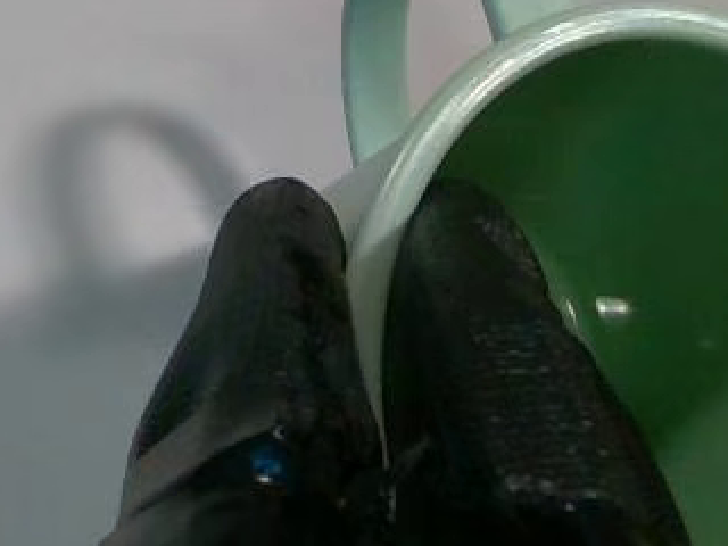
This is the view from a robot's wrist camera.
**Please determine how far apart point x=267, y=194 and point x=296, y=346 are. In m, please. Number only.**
0.023

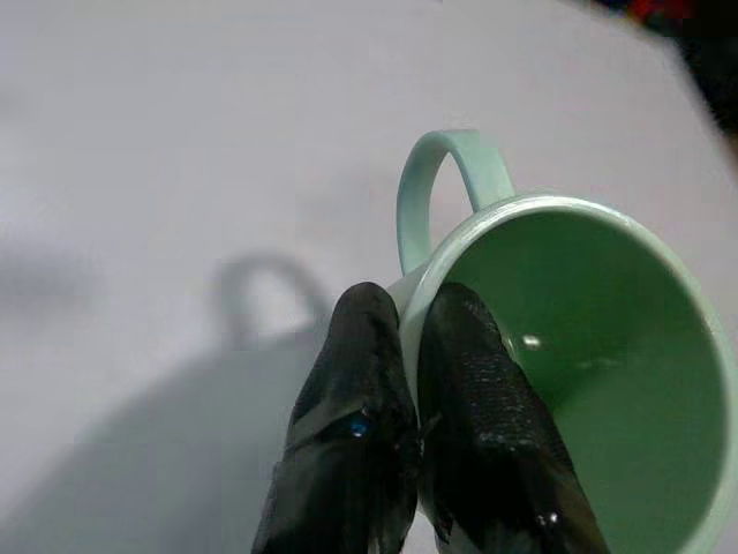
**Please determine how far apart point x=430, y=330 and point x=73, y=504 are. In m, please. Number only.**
0.124

